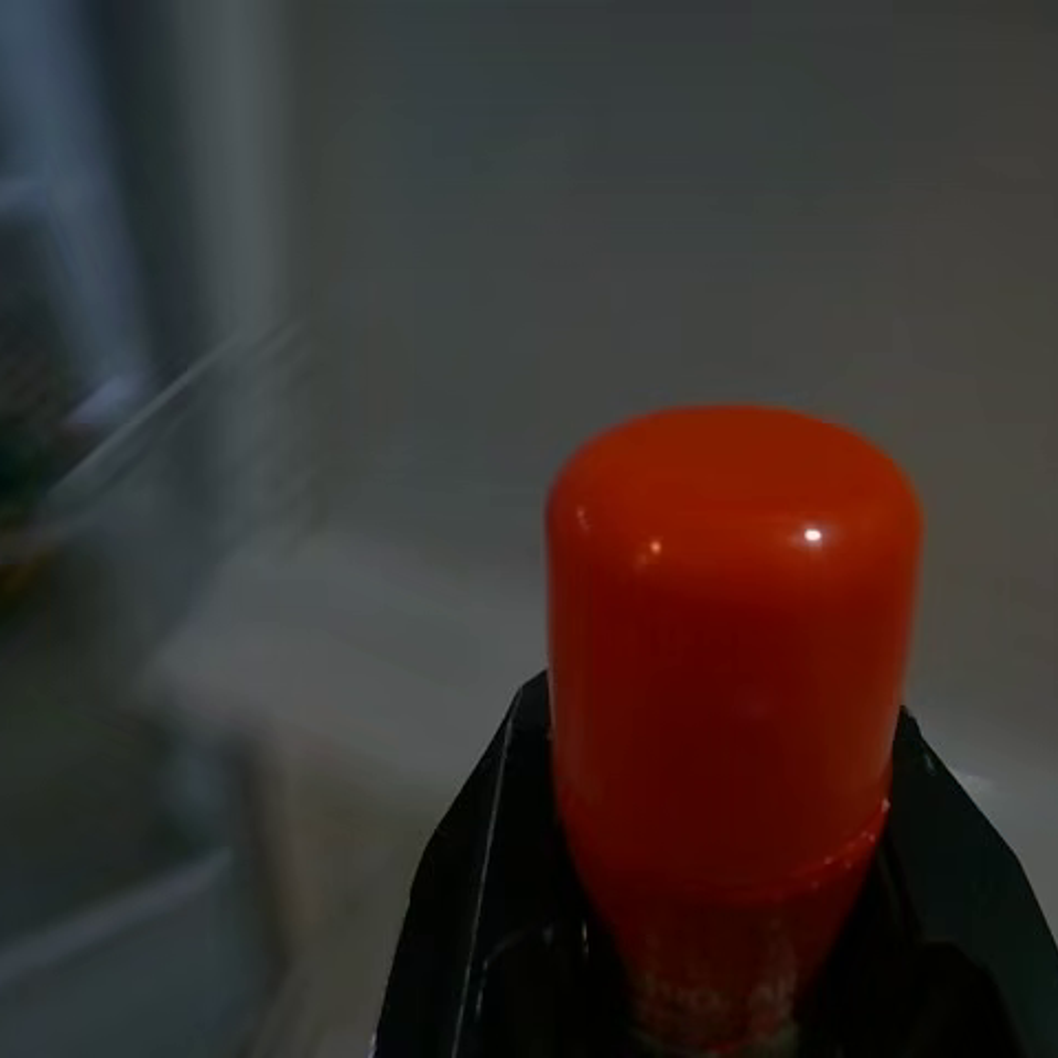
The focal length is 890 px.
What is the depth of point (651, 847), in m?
0.06
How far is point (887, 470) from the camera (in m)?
0.07
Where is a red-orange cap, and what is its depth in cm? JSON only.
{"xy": [735, 545], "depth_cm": 5.7}
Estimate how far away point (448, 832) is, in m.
0.07
